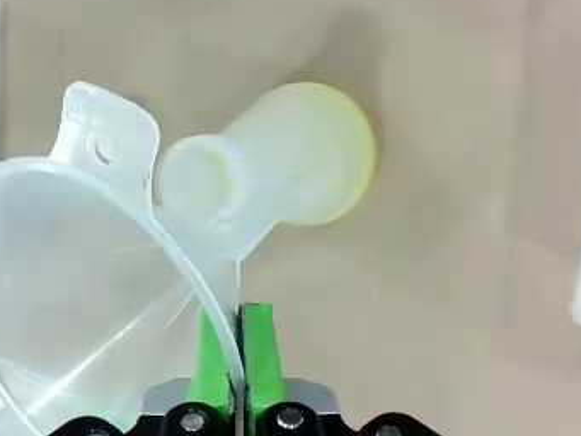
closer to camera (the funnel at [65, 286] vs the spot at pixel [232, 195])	The funnel at [65, 286].
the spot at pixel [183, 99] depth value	0.49 m.
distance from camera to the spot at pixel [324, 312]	0.48 m.
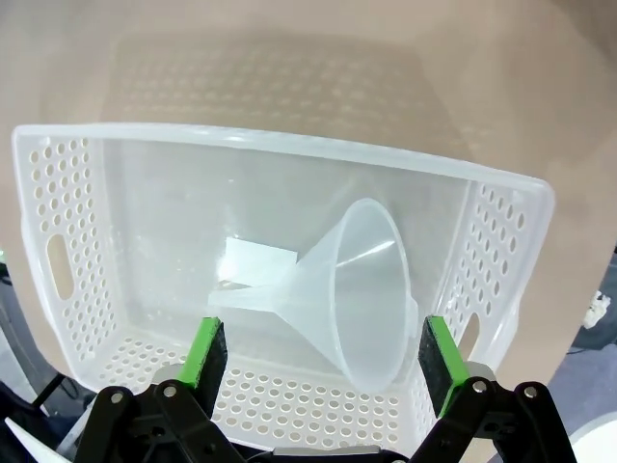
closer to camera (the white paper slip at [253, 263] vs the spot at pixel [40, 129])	The spot at pixel [40, 129].
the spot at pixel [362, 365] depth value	0.27 m.
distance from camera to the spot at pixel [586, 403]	1.31 m.
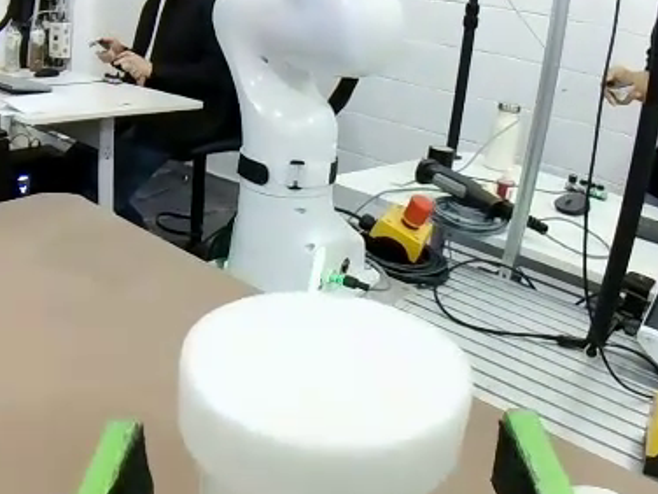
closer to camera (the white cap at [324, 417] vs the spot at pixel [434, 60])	The white cap at [324, 417].
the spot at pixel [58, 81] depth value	2.12 m.
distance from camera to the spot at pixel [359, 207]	1.10 m.
